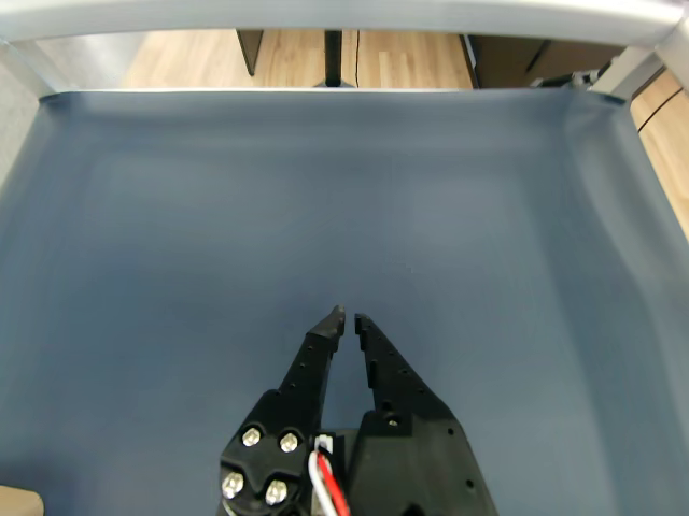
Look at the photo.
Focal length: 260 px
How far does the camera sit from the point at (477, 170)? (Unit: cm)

25cm

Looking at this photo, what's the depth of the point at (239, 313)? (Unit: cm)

20cm

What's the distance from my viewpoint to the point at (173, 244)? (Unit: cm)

22cm

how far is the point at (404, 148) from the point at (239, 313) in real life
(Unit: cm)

21cm

